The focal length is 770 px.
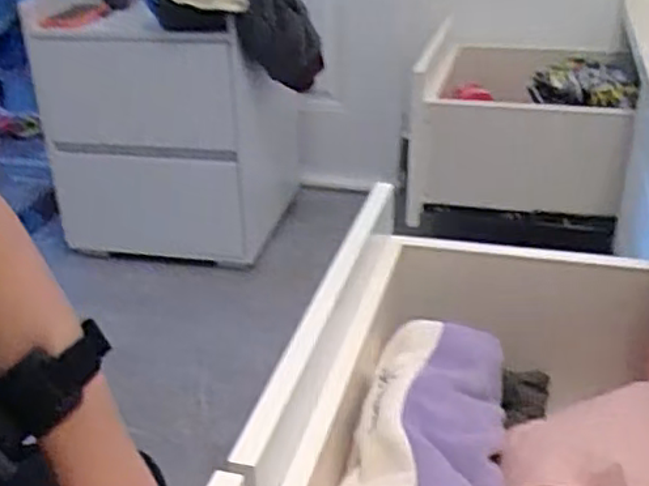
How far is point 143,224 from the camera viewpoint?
1.48 metres

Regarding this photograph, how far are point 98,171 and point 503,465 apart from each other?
1024 mm

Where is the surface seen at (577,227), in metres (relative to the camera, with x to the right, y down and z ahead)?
(0.457, -0.027, 1.400)

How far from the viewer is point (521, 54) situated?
1.65 m

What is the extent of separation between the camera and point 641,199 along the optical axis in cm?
130.7

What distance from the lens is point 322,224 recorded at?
68.30 inches

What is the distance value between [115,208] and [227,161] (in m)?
0.26

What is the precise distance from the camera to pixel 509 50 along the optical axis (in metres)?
1.65

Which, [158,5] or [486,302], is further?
[158,5]

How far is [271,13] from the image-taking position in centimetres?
125.3

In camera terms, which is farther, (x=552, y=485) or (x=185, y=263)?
(x=185, y=263)

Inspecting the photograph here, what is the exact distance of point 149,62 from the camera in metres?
1.38

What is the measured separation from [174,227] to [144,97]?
0.820ft

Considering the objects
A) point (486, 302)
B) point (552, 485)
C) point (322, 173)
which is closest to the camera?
point (552, 485)

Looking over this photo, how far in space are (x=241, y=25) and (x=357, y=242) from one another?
0.72m

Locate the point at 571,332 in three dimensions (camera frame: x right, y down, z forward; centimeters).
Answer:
(28.2, 10.3, 88.4)

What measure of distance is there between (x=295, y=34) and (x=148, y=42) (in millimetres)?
283

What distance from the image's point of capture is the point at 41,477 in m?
0.49

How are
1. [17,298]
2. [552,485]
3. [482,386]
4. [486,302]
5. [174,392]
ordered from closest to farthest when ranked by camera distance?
[17,298], [552,485], [482,386], [486,302], [174,392]

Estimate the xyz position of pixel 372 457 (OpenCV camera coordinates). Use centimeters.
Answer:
(3.9, 17.5, 62.0)

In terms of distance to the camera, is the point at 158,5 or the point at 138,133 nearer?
the point at 158,5

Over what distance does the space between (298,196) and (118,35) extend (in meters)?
0.64

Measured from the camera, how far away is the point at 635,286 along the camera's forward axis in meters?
0.84
